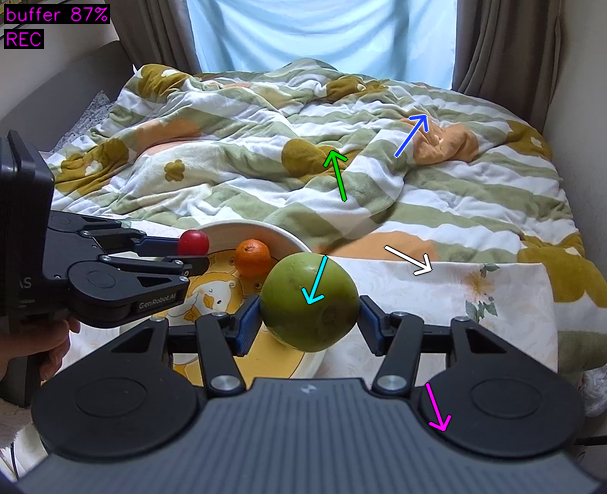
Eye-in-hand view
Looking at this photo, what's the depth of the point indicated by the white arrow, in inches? About 10.4 inches
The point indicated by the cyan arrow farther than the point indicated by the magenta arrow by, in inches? About 2.9 inches
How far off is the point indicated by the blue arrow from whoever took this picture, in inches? About 27.5 inches
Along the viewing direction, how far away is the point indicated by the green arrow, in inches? About 26.4 inches
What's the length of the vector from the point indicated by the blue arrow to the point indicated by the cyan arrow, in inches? About 29.9 inches
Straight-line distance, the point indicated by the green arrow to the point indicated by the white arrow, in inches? About 18.6 inches
